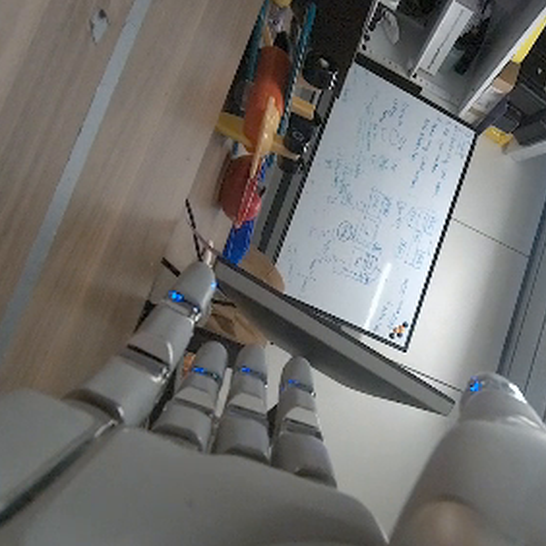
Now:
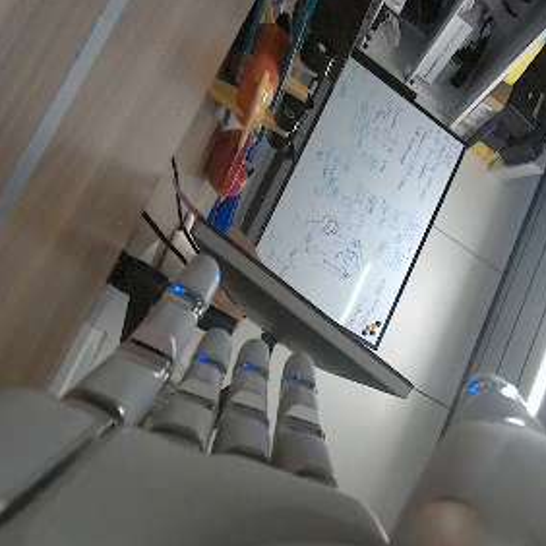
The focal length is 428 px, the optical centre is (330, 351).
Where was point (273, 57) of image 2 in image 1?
[276, 80]
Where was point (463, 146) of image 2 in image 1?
[474, 132]
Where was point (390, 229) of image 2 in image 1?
[407, 227]
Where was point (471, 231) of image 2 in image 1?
[491, 218]
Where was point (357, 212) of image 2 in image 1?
[372, 215]
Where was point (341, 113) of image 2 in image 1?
[347, 118]
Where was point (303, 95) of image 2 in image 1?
[308, 113]
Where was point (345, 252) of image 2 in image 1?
[365, 257]
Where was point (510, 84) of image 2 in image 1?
[517, 62]
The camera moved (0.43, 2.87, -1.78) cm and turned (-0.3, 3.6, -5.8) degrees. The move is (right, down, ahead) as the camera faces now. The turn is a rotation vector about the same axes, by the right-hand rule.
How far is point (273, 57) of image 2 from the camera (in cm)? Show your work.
Same point in image 1: (276, 80)
Lens distortion: small, but non-square pixels can throw off triangulation
Estimated depth ≈ 68.4 cm
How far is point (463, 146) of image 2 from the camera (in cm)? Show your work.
Same point in image 1: (474, 132)
Lens distortion: small, but non-square pixels can throw off triangulation
Estimated depth ≈ 230.8 cm
